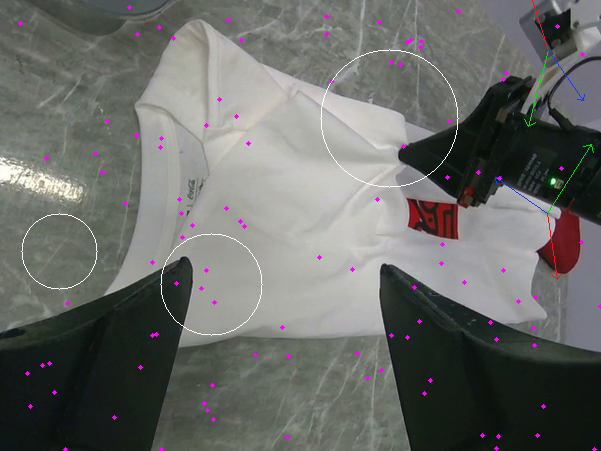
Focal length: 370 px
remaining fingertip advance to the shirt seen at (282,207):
16 centimeters.
